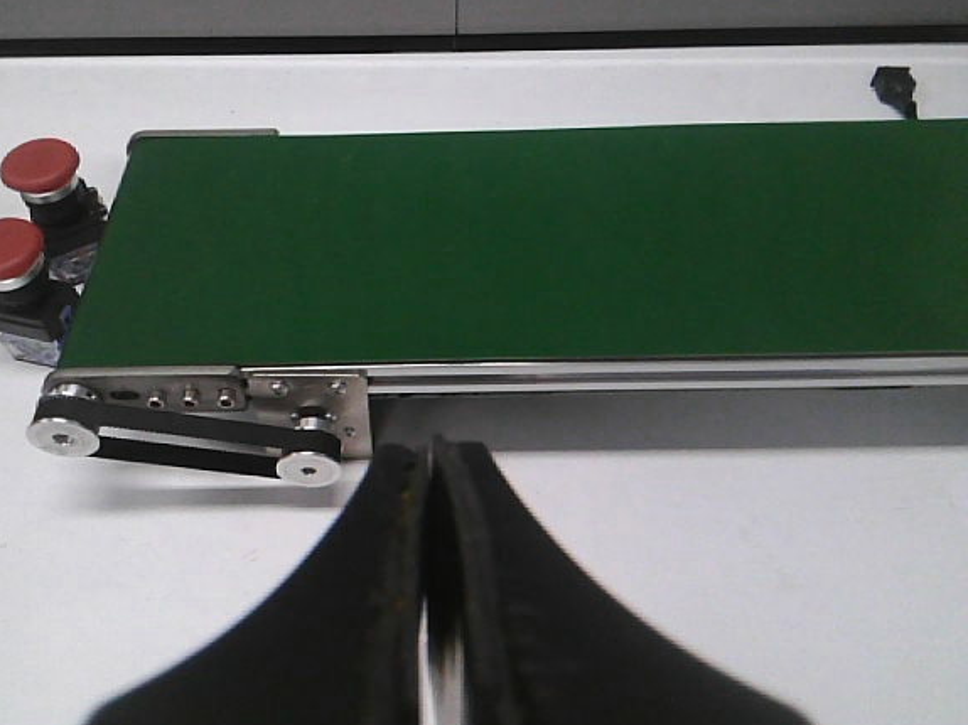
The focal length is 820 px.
In terms of width, is the red button at [41, 167] smaller than 5 cm? (yes/no)
=> yes
Does the red button at [41, 167] have to move left or right to be centred horizontally in the picture?
=> right
